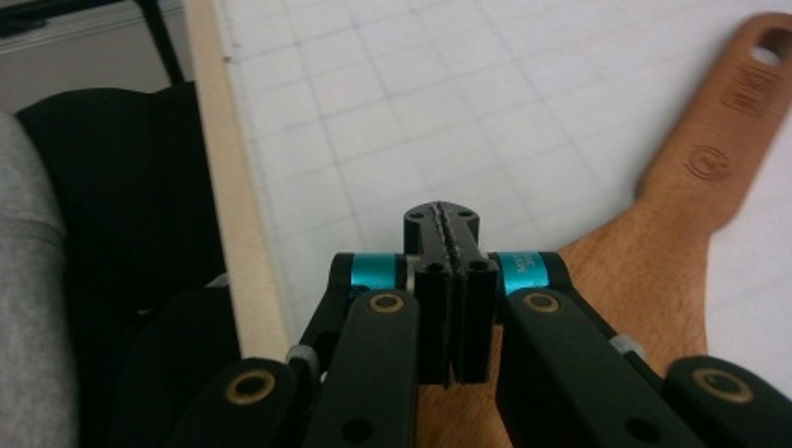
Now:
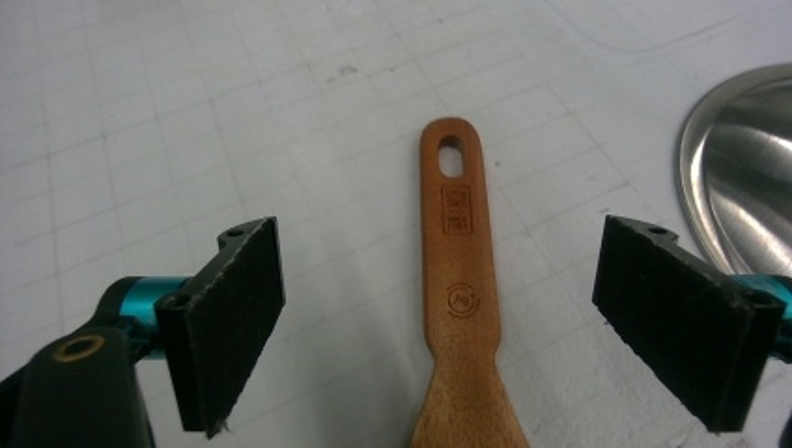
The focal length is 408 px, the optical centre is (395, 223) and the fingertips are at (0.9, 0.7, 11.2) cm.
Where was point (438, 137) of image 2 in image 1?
[763, 25]
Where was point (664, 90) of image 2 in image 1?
out of view
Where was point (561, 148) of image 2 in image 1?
out of view
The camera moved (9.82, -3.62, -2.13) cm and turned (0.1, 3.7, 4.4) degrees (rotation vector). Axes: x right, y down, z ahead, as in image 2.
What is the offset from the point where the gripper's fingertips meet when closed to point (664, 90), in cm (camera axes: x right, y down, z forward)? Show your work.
Same point in image 1: out of view, so can't triangulate
Depth ~ 18.2 cm
Right of the camera = (x - centre x) * depth / focal length = (664 - 395) * 18.2 / 408 = 12.0 cm
Down from the camera = (y - centre y) * depth / focal length = (90 - 223) * 18.2 / 408 = -5.9 cm
From the fingertips = (right, down, depth) - fingertips = (12.0, -5.9, 18.2) - (0.9, 0.7, 11.2) = (11.1, -6.6, 7.0) cm
Would closing now pinch that exact spot? no
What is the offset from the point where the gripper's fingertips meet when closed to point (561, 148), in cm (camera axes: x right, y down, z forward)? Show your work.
Same point in image 1: out of view, so can't triangulate
Depth ~ 16.9 cm
Right of the camera = (x - centre x) * depth / focal length = (561 - 395) * 16.9 / 408 = 6.9 cm
Down from the camera = (y - centre y) * depth / focal length = (148 - 223) * 16.9 / 408 = -3.1 cm
From the fingertips = (right, down, depth) - fingertips = (6.9, -3.1, 16.9) - (0.9, 0.7, 11.2) = (6.0, -3.8, 5.7) cm
Would closing now pinch that exact spot? no
